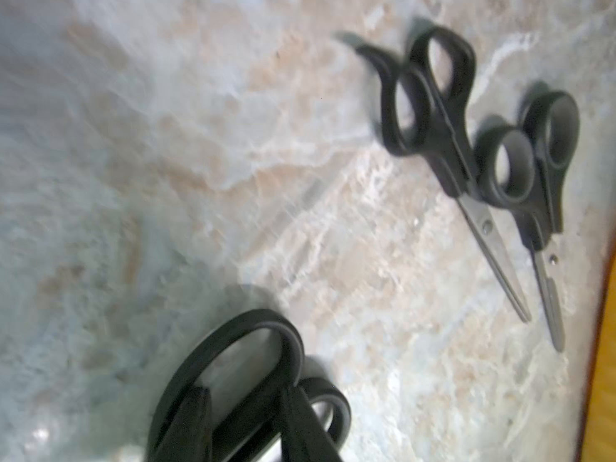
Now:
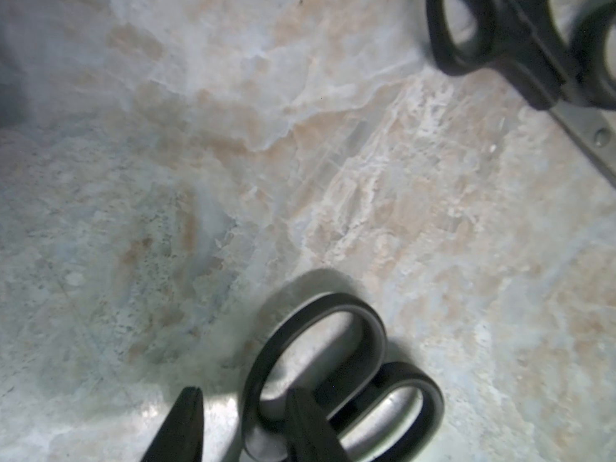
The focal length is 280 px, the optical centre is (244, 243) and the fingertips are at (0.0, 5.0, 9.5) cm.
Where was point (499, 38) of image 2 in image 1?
[430, 134]
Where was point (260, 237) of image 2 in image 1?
[209, 277]
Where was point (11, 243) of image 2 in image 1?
out of view
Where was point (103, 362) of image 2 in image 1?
out of view
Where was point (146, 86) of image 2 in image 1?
[102, 94]
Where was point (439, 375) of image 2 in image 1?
[357, 418]
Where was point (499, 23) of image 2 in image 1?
[431, 122]
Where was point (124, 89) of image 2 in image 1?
[73, 92]
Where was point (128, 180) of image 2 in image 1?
[63, 196]
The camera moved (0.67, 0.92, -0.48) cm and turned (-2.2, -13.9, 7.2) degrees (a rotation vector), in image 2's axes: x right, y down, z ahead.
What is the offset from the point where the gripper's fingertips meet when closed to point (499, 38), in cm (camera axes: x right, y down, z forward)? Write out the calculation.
In image 1: (430, 134)
Lens distortion: small
With the camera's turn undone = (430, 134) rotated by (2.2, 13.9, -7.2) degrees = (533, 62)
Shift in x = 533 − 499 = 34 px
Pixels from centre = 533 − 244 = 289 px
Depth = (focal length × move right − pixels from centre × move ahead) / shift = (280 × 0.67 − 289 × (-0.48)) / 34 = (187.6 − (-138.72)) / 34 = 326.32 / 34 = 9.6 cm
Right of the camera ≈ 8.8 cm
Down from the camera ≈ -6.6 cm
Offset = (right, down, depth) − fingertips = (8.8, -6.6, 9.6) − (0.0, 5.0, 9.5) = (8.8, -11.6, 0.1) cm
Would closing now pinch that exact spot? no
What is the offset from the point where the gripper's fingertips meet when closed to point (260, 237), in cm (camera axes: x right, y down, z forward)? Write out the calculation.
In image 1: (209, 277)
Lens distortion: small
With the camera's turn undone = (209, 277) rotated by (2.2, 13.9, -7.2) degrees = (281, 266)
Shift in y = 266 − 237 = 29 px
Pixels from centre = 266 − 243 = 23 px
Depth = (focal length × move down − pixels from centre × move ahead) / shift = (280 × 0.92 − 23 × (-0.48)) / 29 = (257.6 − (-11.04)) / 29 = 268.64 / 29 = 9.3 cm
Right of the camera = (x − centre x) × depth / focal length = (260 − 244) × 9.3 / 280 = 0.5 cm
Down from the camera = (y − centre y) × depth / focal length = (237 − 243) × 9.3 / 280 = -0.2 cm
Offset = (right, down, depth) − fingertips = (0.5, -0.2, 9.3) − (0.0, 5.0, 9.5) = (0.5, -5.2, -0.2) cm
Would closing now pinch that exact spot? no
